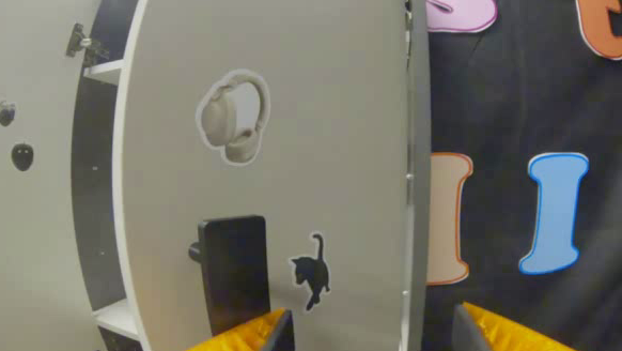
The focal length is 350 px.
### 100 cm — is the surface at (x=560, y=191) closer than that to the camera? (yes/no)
Yes

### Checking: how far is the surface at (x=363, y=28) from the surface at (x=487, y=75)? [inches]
I get 19.3 in.

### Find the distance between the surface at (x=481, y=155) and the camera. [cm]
Maybe 63.2 cm.

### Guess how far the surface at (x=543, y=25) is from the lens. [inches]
Looks like 22.3 in.

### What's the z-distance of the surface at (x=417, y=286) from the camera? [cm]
About 31.7 cm from the camera.

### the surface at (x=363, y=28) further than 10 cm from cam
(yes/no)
Yes

